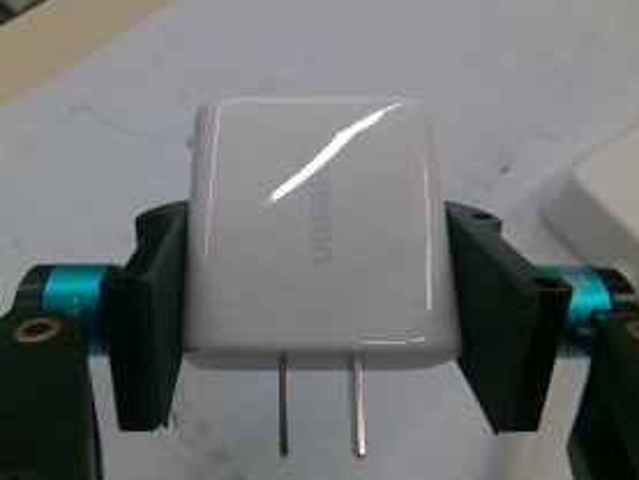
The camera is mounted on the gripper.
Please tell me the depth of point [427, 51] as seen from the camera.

Maybe 11.7 in.

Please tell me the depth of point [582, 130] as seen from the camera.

Maybe 10.6 in.

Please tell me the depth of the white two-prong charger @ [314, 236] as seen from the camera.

Maybe 3.9 in.

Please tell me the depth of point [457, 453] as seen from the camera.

Maybe 7.2 in.

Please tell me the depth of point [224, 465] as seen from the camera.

Maybe 6.9 in.

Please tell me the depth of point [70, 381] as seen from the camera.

Maybe 2.3 in.

